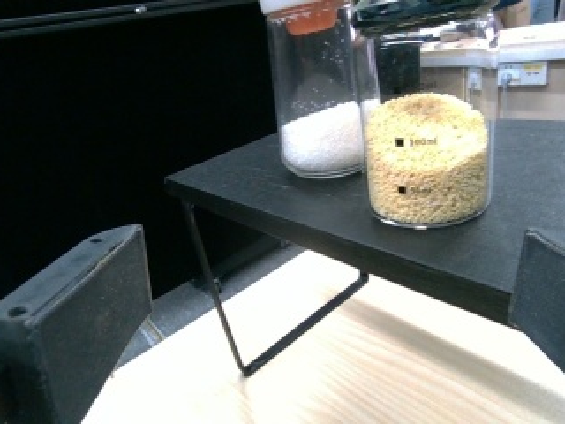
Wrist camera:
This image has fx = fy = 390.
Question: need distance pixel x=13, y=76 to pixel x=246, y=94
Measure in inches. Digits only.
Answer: 26.3

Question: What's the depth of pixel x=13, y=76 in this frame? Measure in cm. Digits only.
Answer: 96.3

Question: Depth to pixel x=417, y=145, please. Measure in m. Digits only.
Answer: 0.154

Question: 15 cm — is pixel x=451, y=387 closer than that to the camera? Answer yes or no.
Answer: No.

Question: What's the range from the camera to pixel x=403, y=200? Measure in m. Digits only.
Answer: 0.169

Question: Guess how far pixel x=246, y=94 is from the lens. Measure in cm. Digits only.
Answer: 134.7

